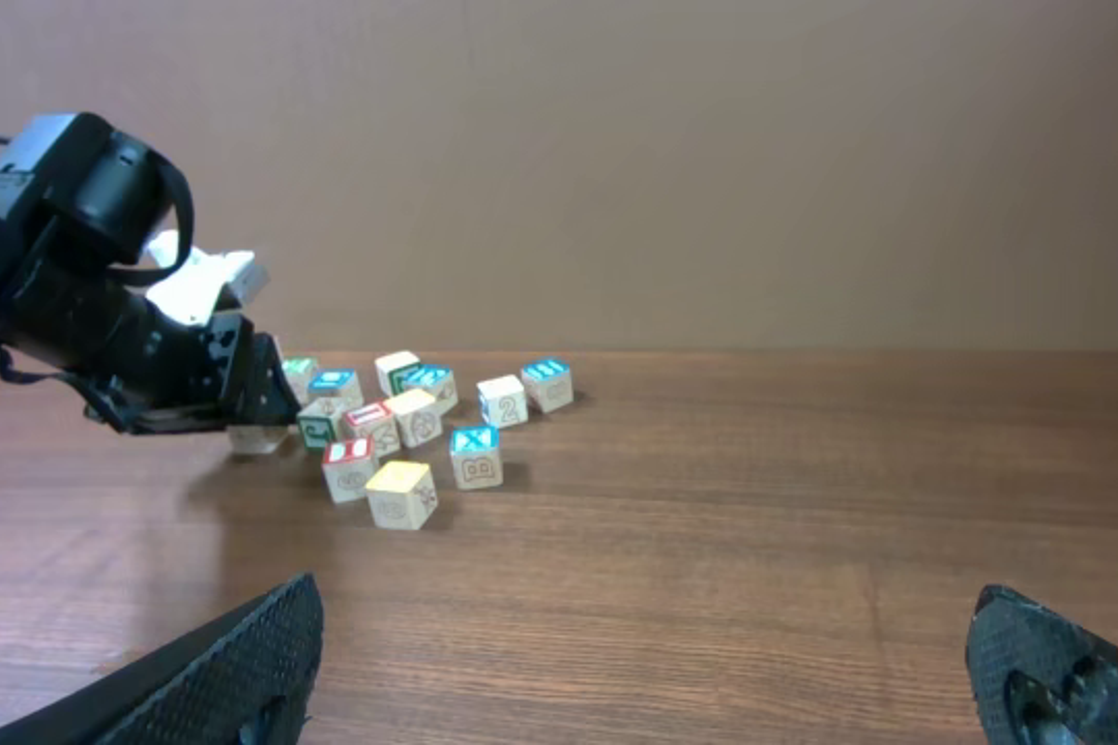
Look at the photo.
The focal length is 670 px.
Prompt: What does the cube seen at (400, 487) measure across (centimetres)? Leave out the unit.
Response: 4.0

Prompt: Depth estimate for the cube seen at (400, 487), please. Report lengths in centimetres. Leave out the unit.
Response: 40.1

